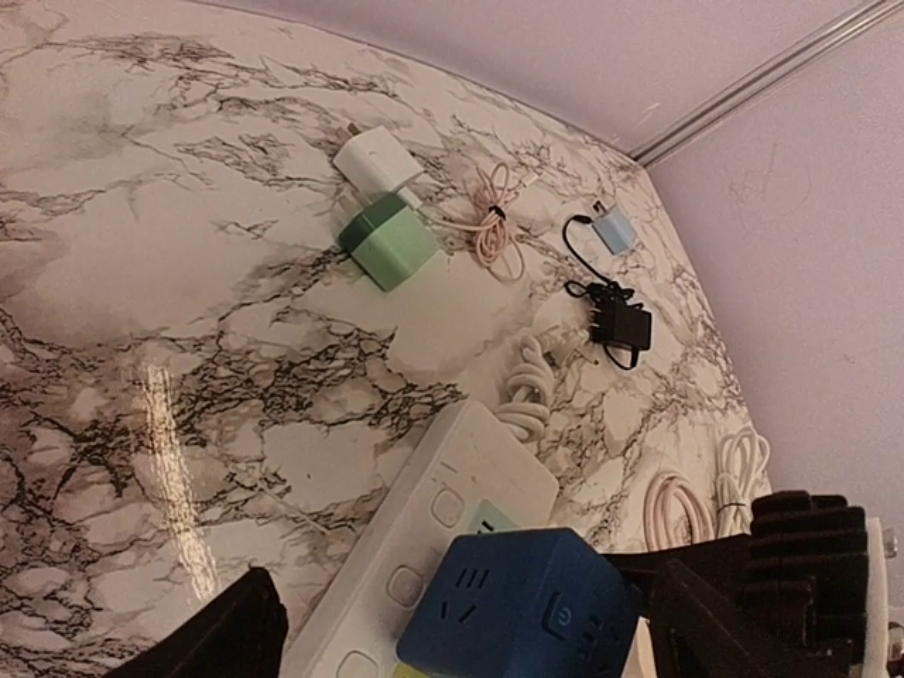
gap between jaw tips and the blue cube plug seen at column 528, row 603?
(1) 224 millimeters
(2) 48 millimeters
(3) 22 millimeters
(4) 104 millimeters

2

So is the power button left of the fingers, or right of them?
(1) left
(2) right

2

Is the white power strip within 42 millimeters of the gripper's line of approach?
(1) Yes
(2) No

2

What is the projected distance from the fingertips to the white power strip along the approach direction?
(1) 239 millimeters
(2) 113 millimeters

2

Along the direction of approach, how far does the power button lie ahead of the tips in mm?

22 millimeters

vertical offset, wrist-cam image, gripper line to the power button
(1) down 42 millimeters
(2) up 42 millimeters

1

